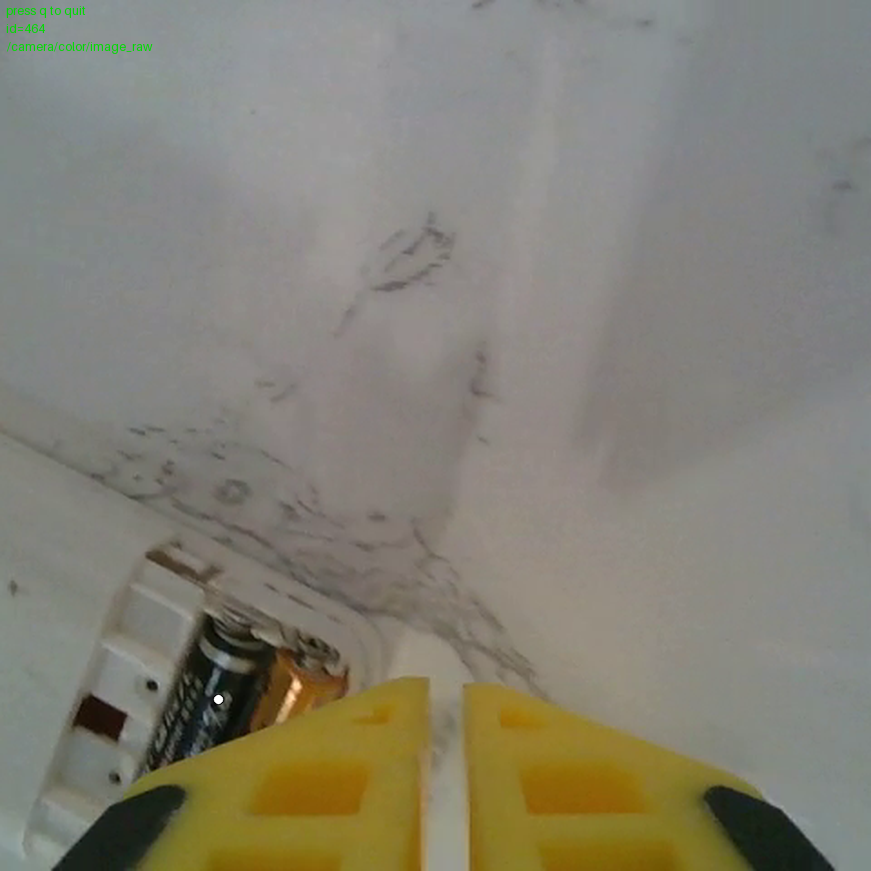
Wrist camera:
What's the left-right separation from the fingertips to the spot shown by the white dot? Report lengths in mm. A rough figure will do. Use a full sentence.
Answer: Seen from the wrist camera, the spot shown by the white dot is offset from the fingertips by 32 mm left.
